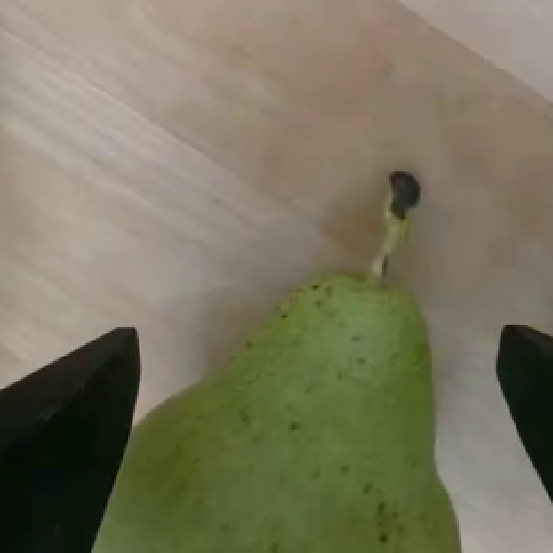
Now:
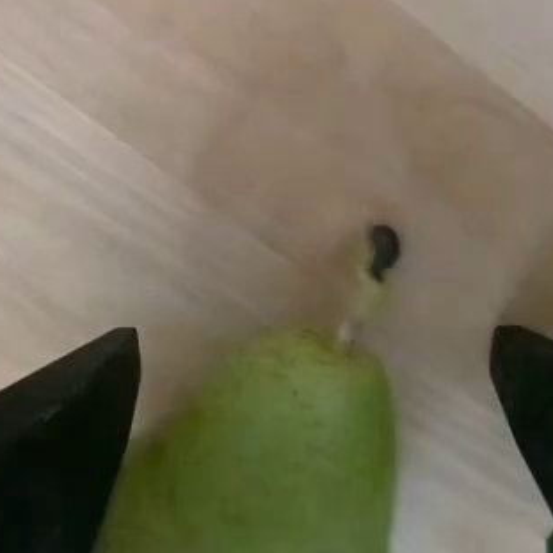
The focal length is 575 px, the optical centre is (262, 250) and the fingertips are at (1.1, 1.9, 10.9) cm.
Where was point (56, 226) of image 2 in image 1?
[137, 230]
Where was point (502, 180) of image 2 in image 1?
[530, 161]
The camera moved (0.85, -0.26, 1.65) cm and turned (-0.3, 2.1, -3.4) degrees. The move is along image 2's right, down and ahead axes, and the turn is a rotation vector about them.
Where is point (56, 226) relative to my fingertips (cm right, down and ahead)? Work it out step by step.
Match in image 1: (137, 230)
Lens distortion: small
Without the rotation = (137, 230) rotated by (0.3, -2.1, 3.4) degrees = (116, 219)
Parallax in x = 116 − 56 = 60 px
Pixels from centre = 116 − 262 = -146 px
Depth = (focal length × move right − pixels from centre × move ahead) ÷ parallax = (575 × 0.85 − (-146) × 1.65) ÷ 60 = (488.75 − (-240.9)) ÷ 60 = 729.65 ÷ 60 = 12.2 cm
Right of the camera = (x − centre x) × depth ÷ focal length = (56 − 262) × 12.2 ÷ 575 = -4.4 cm
Down from the camera = (y − centre y) × depth ÷ focal length = (226 − 250) × 12.2 ÷ 575 = -0.5 cm
Offset = (right, down, depth) − fingertips = (-4.4, -0.5, 12.2) − (1.1, 1.9, 10.9) = (-5.5, -2.4, 1.3) cm
If I closed now, would that point be between the fingertips? no
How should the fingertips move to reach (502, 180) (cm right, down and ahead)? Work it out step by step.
Match in image 1: (530, 161)
Lens distortion: small
Without the rotation = (530, 161) rotated by (0.3, -2.1, 3.4) degrees = (510, 175)
Parallax in x = 510 − 502 = 8 px, too small to triangulate
Depth by eye ≈ 9.2 cm
Right of the camera = (x − centre x) × depth ÷ focal length = (502 − 262) × 9.2 ÷ 575 = 3.8 cm
Down from the camera = (y − centre y) × depth ÷ focal length = (180 − 250) × 9.2 ÷ 575 = -1.1 cm
Offset = (right, down, depth) − fingertips = (3.8, -1.1, 9.2) − (1.1, 1.9, 10.9) = (2.7, -3.0, -1.7) cm
If I closed now, would that point be between the fingertips? no
